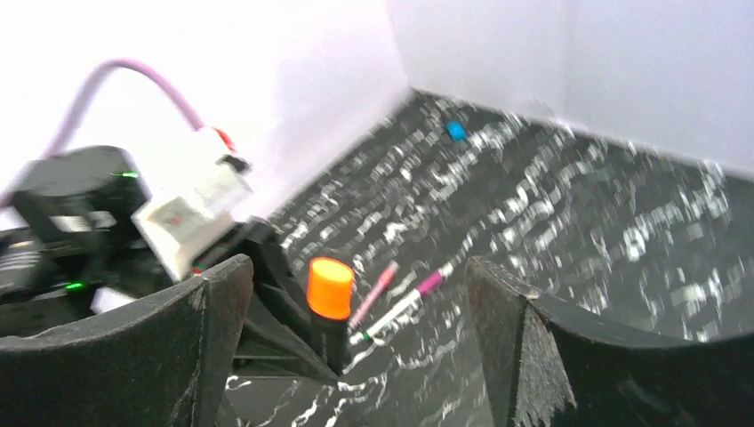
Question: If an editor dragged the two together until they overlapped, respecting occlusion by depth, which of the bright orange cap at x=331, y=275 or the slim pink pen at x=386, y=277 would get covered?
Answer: The slim pink pen.

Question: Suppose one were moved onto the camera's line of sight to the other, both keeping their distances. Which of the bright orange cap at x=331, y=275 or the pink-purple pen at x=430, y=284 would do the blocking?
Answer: The bright orange cap.

